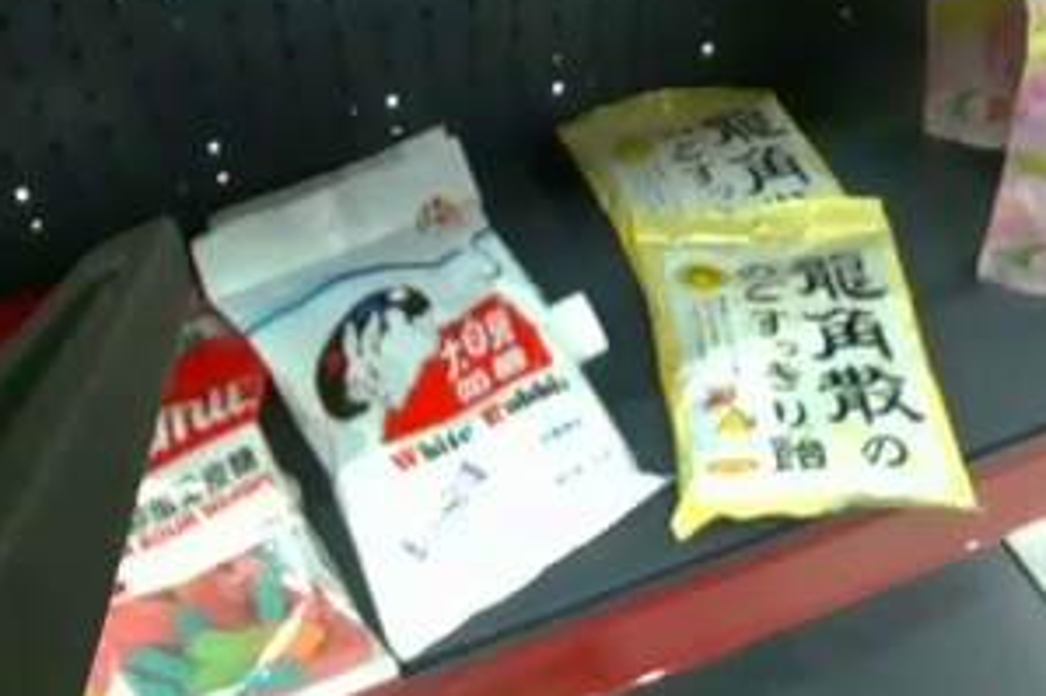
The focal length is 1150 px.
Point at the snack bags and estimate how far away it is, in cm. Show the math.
Location: (781, 351)
Endpoints: (661, 381), (921, 348)
Size in the image = √((921 − 661)² + (381 − 348)²) = 262 px
Physical size ≈ 12.5 cm
Distance = focal length × physical size ÷ size in the image = 1150 × 12.5 ÷ 262 = 54.9 cm
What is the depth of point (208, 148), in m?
0.599
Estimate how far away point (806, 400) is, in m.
0.524
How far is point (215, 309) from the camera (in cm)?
53.9
